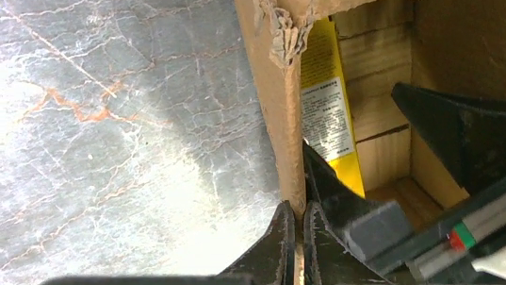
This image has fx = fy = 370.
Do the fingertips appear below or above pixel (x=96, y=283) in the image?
Above.
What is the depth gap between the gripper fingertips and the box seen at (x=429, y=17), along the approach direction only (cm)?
14.3 cm.
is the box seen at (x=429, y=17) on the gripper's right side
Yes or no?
Yes.
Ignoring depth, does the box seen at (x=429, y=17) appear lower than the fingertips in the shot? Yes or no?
No.
